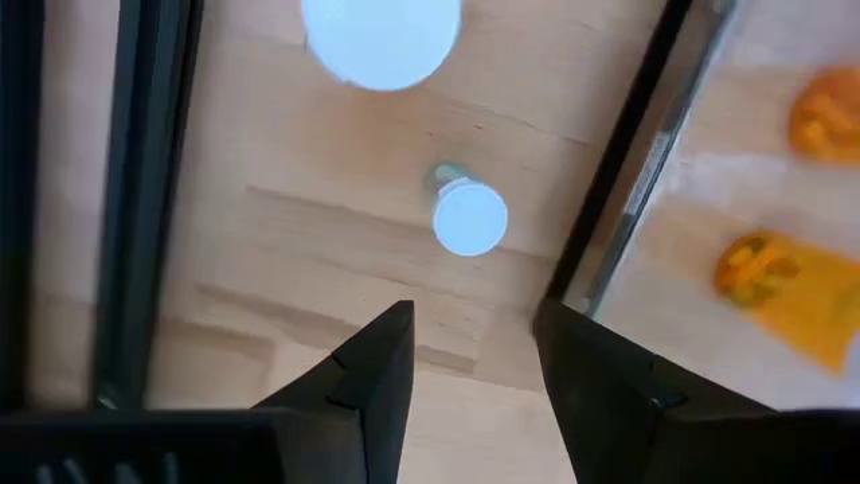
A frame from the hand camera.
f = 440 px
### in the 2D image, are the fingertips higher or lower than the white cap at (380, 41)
lower

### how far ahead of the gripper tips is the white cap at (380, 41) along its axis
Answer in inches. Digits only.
1.6

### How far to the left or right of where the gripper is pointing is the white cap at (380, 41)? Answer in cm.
left by 2.6

